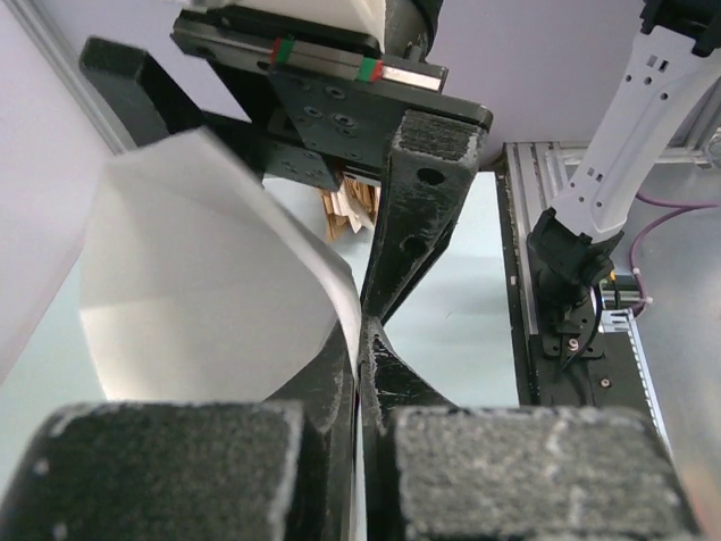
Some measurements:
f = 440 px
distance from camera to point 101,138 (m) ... 0.839
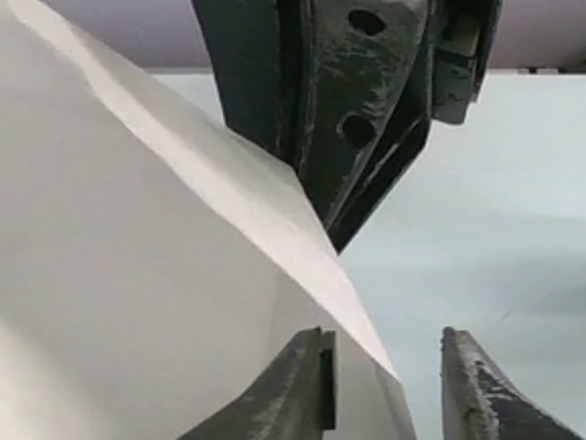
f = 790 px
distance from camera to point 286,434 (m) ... 0.097
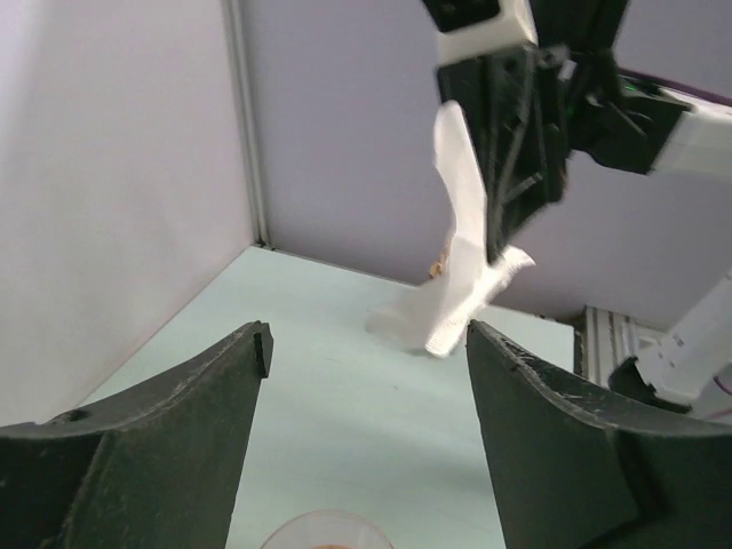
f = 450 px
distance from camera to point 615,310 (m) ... 0.871
